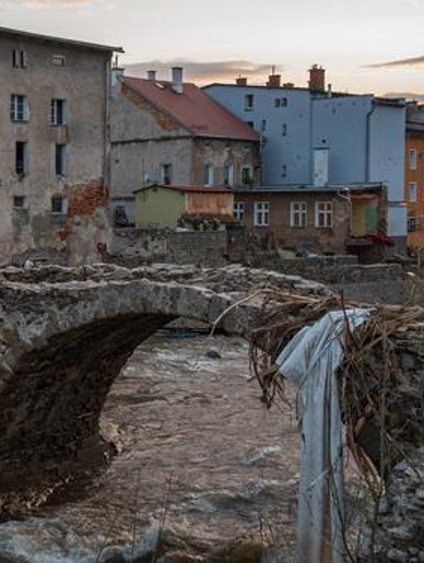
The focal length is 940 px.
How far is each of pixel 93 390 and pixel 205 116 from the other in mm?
28212

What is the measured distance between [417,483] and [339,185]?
1357 inches

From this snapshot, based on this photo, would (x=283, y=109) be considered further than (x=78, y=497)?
Yes

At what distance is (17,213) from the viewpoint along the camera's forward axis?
28.0 meters

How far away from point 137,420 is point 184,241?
574 inches

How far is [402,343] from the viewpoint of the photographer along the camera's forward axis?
6.70 meters

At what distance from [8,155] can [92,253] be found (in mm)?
4133

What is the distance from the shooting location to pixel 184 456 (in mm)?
13622

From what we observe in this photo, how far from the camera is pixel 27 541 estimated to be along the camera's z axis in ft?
34.6

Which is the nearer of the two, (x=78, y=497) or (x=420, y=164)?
(x=78, y=497)

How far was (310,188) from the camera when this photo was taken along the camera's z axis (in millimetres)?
36696

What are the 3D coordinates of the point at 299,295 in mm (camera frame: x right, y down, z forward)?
(768, 123, 8232)

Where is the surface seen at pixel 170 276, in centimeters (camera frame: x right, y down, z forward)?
(-45, -6, 1035)

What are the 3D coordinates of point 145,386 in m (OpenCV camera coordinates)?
(-1.31, 2.04, 18.59)

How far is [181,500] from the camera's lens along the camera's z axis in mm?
11724

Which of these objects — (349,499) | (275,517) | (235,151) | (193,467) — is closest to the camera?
(349,499)

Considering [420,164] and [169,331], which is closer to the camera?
[169,331]

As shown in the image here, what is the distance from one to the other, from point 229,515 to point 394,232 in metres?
30.0

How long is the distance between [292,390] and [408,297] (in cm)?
1226

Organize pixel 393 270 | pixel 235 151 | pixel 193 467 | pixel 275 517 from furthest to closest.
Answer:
pixel 235 151, pixel 393 270, pixel 193 467, pixel 275 517

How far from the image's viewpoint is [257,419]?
15.8 metres

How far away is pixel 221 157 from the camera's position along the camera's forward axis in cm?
3899

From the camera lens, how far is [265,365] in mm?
7840
